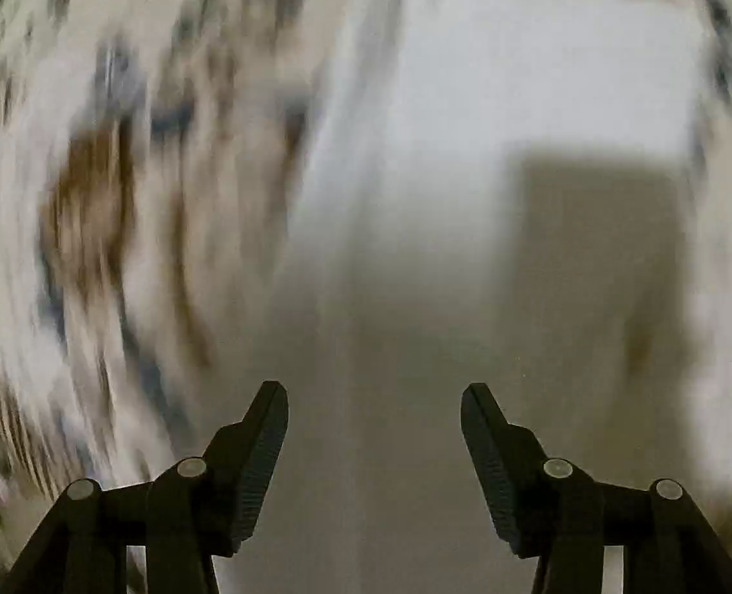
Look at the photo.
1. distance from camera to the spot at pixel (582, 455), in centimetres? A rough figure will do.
~21 cm
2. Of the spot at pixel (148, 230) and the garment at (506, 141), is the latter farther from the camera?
no
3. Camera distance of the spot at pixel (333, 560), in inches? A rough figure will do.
~10 in
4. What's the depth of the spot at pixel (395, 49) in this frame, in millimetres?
~221 mm
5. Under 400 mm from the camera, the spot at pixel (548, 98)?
yes
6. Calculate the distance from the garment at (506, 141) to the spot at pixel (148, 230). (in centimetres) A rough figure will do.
~26 cm
